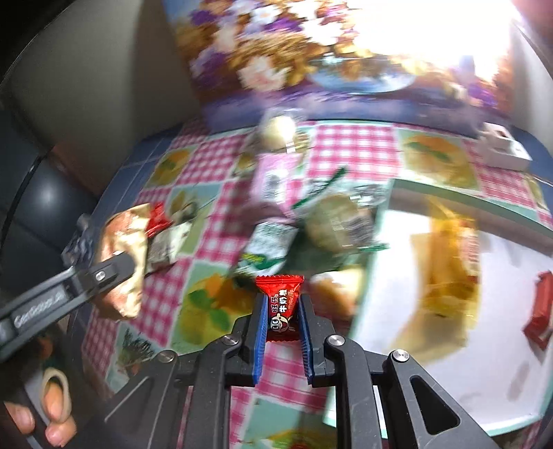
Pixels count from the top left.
lens-to-surface at (170, 360) distance	6.0 cm
the surface at (207, 110) camera range	34.9 cm
distance from the surface at (334, 309) to the surface at (324, 297)	1.4 cm
